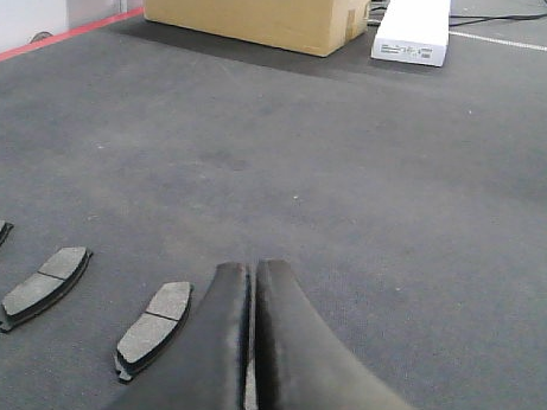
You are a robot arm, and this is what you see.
pixel (293, 352) depth:
9.1 centimetres.
pixel (30, 301) depth:
50.8 centimetres.
pixel (145, 235) depth:
61.7 centimetres.
pixel (243, 25) depth:
120.4 centimetres.
pixel (249, 345) depth:
10.6 centimetres.
pixel (281, 65) depth:
110.5 centimetres.
